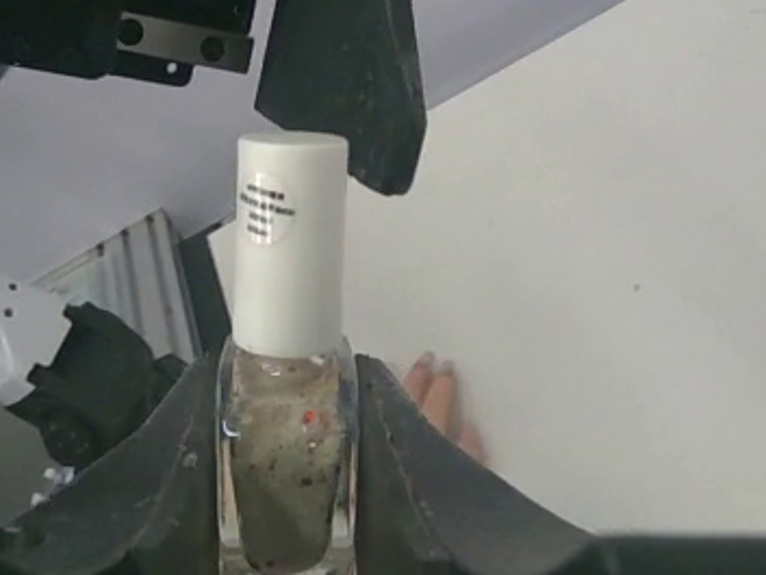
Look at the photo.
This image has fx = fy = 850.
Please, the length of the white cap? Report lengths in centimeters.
3.2cm
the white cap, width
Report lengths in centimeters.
1.5cm
